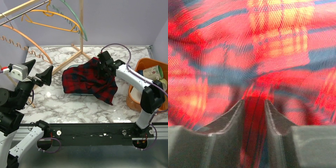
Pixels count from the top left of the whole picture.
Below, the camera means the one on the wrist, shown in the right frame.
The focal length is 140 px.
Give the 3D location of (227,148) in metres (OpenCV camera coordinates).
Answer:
(-0.013, 0.033, 0.070)

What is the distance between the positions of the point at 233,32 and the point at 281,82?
73 millimetres

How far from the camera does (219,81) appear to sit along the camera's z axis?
0.501 feet

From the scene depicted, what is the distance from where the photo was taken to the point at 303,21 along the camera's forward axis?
13.8 centimetres

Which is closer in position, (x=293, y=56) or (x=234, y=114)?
(x=234, y=114)

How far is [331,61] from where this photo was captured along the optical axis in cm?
14.0

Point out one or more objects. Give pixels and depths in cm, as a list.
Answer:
- red-and-blue plaid cloth skirt (252, 42): 14.6 cm

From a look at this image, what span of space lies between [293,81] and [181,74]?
122 millimetres

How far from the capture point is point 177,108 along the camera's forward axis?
0.151 metres

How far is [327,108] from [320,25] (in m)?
0.087

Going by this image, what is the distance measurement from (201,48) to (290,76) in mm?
103

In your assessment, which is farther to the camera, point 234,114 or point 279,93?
point 279,93

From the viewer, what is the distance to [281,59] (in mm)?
146

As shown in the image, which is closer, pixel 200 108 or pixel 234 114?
pixel 234 114

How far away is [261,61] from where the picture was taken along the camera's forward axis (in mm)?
148

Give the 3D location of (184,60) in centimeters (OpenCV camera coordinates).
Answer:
(-7.3, -2.6, 15.4)

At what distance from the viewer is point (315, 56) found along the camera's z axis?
14.1cm

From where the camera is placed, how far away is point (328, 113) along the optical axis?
0.452ft
